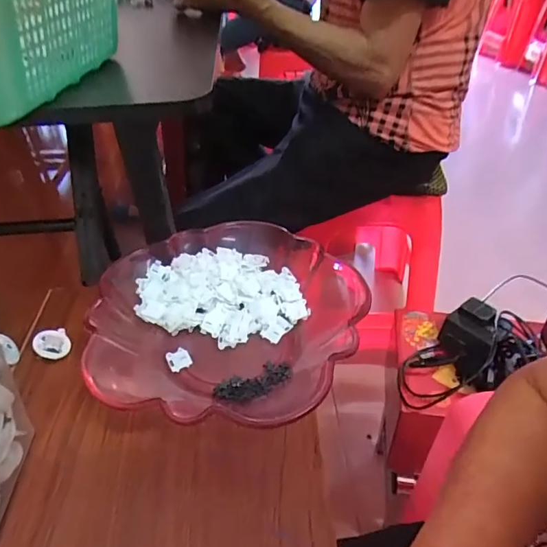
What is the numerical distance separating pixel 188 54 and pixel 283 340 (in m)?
0.658

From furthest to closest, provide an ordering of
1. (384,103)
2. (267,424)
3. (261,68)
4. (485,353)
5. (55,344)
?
1. (261,68)
2. (384,103)
3. (485,353)
4. (55,344)
5. (267,424)

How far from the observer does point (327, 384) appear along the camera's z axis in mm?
347

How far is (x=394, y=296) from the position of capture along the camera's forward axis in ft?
4.716

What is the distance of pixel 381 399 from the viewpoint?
3.457 ft

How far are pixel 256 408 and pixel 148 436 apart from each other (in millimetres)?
93

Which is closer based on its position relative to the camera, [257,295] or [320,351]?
[320,351]

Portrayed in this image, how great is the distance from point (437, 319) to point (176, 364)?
0.457 m

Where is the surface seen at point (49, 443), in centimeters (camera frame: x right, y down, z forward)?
(-19.1, 14.5, 38.5)

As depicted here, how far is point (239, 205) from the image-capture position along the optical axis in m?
0.755

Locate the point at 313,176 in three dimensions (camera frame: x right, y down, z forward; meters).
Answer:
(0.067, -0.160, 0.750)

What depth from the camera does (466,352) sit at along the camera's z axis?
2.061 feet

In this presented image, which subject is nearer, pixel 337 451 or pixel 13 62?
pixel 13 62

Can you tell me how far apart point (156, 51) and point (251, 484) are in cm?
86.2

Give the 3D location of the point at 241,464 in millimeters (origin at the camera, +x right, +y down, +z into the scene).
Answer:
(-25, 153, 360)

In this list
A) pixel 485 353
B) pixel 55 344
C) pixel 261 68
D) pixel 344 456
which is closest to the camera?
pixel 55 344

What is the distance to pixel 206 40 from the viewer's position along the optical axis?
78.8 centimetres

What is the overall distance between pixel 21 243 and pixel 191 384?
0.302 m

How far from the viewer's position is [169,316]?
0.454 meters

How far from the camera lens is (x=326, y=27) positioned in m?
0.671

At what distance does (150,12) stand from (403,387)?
0.783 m

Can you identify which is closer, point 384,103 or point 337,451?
point 384,103

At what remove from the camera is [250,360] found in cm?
42.8
